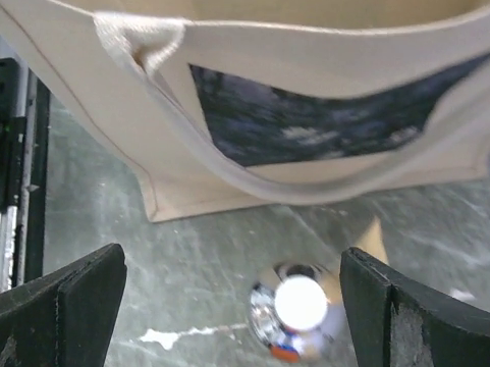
> sideways offset the silver bottle at pixel (296, 310) vs gripper
Use mm. Reply in plain English.
For the silver bottle at pixel (296, 310): 31 mm right.
> How far into the scene is the silver bottle at pixel (296, 310), counting from the camera? Use mm. Reply in plain English.
232 mm from the camera.
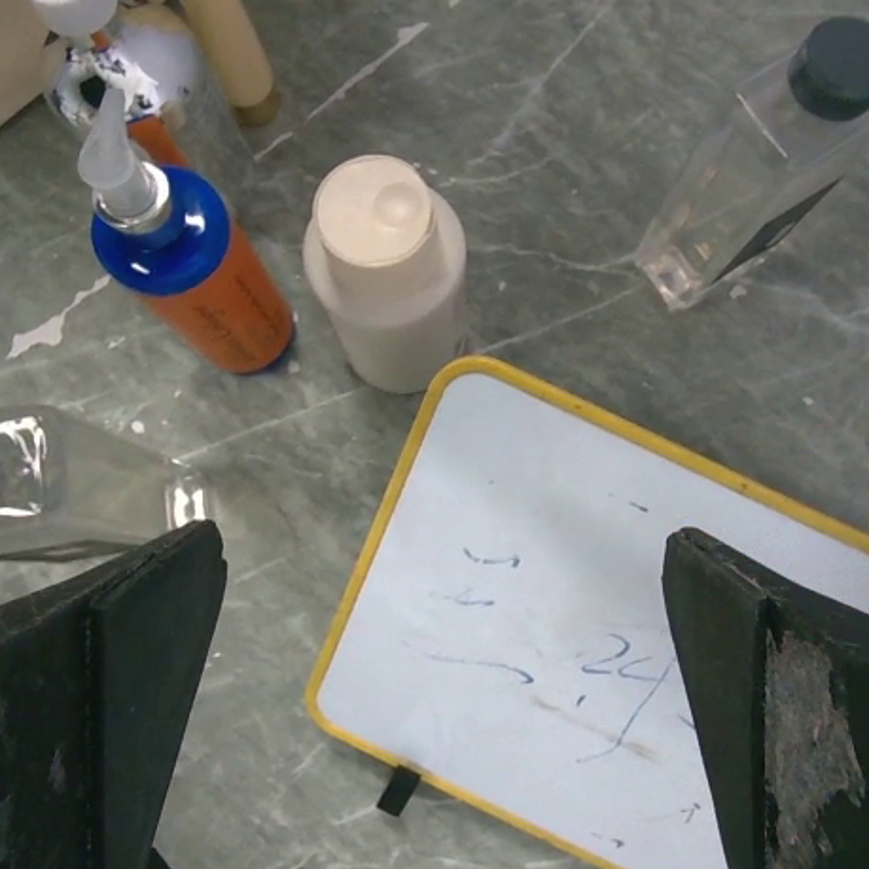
> sideways offset the cream bottle at pixel (387, 267) vs gripper
Use mm. Reply in plain English.
For the cream bottle at pixel (387, 267): 30 mm left.
> How far into the scene is the cream bottle at pixel (387, 267), counting from the camera? Use mm. Reply in plain English.
283 mm from the camera.
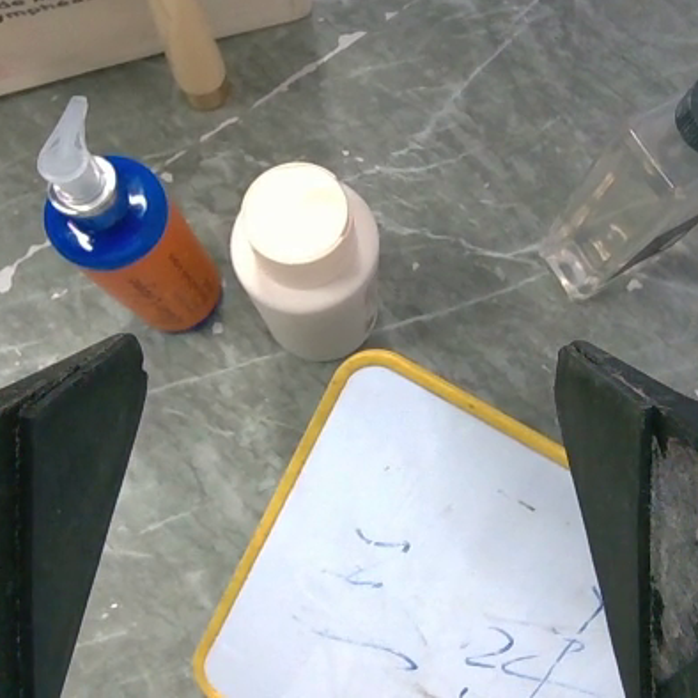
> sideways offset the whiteboard at pixel (417, 558) vs gripper
Use mm. Reply in plain English.
For the whiteboard at pixel (417, 558): 21 mm right.
> How far into the scene is the whiteboard at pixel (417, 558), counting from the camera? Use mm. Reply in plain English.
302 mm from the camera.
